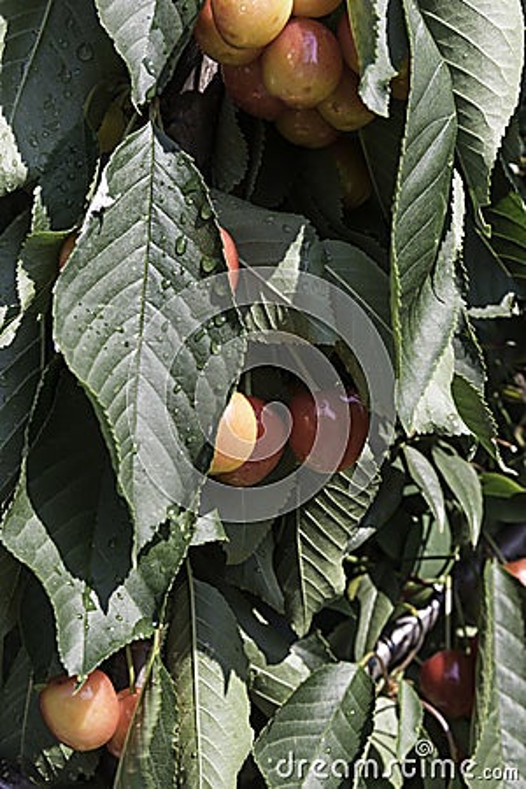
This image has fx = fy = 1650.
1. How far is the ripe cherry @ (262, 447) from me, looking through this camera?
46.5 cm
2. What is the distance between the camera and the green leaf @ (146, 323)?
42.1 cm
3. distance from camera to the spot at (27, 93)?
46.0 cm
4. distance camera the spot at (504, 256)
51.7 cm
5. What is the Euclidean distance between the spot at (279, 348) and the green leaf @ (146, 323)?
6.3 cm
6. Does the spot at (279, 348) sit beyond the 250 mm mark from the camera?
yep
